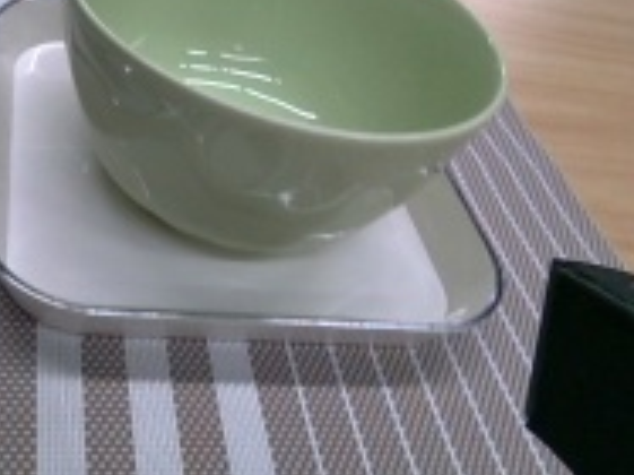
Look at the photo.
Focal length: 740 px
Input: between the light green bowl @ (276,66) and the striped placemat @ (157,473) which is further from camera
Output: The farther one is the light green bowl.
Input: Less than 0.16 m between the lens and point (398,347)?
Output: nope
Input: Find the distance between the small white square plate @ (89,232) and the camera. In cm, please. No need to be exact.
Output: Estimated at 21 cm.
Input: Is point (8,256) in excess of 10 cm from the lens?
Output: yep
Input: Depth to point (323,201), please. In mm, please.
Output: Close to 185 mm.
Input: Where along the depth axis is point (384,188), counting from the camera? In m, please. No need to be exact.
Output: Point (384,188) sits about 0.19 m away.
